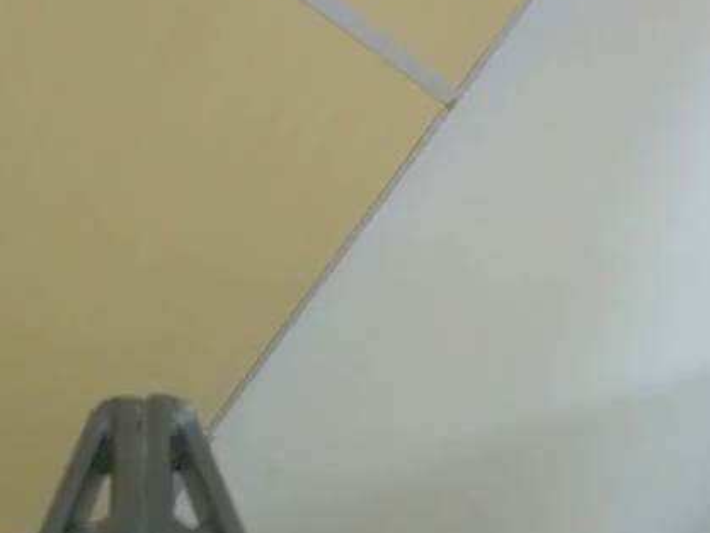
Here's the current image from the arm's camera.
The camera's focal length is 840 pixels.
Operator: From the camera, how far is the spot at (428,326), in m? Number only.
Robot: 1.120
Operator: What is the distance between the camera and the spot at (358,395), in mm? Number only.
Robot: 1140
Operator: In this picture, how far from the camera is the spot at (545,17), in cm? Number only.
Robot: 112.4
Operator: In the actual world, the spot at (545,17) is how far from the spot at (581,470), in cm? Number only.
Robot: 54.6
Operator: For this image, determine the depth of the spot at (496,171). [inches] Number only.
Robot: 43.9
